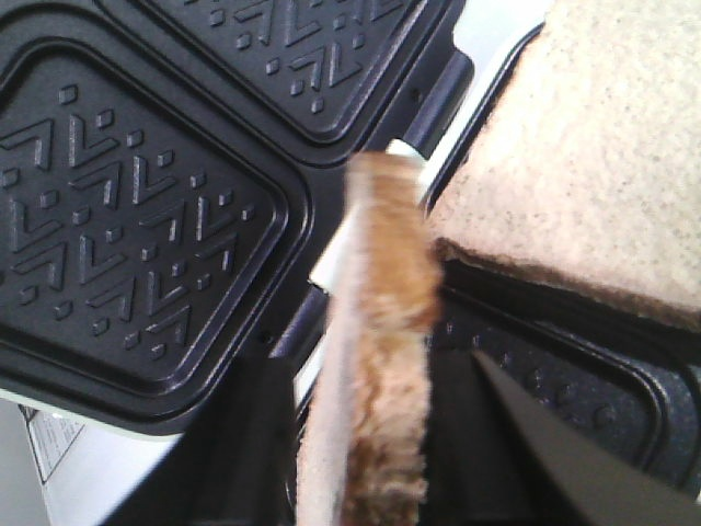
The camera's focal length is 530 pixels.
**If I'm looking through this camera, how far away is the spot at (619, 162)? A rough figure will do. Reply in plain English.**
Approximately 163 mm.

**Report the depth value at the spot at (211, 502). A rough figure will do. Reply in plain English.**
78 mm.

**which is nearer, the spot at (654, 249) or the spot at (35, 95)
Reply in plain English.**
The spot at (654, 249) is the nearer one.

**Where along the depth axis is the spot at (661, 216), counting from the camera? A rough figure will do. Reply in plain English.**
Its depth is about 151 mm.

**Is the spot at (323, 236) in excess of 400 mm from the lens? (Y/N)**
N.

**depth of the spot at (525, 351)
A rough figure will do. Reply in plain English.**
Somewhere near 164 mm.

